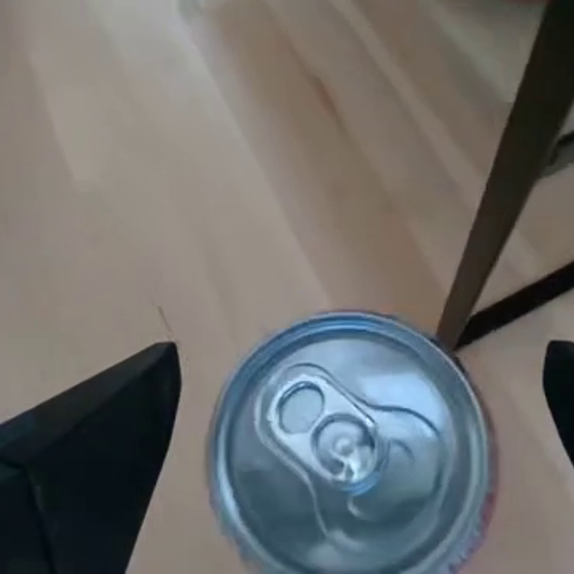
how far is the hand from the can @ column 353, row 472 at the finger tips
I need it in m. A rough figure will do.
The can @ column 353, row 472 is 0.02 meters away.
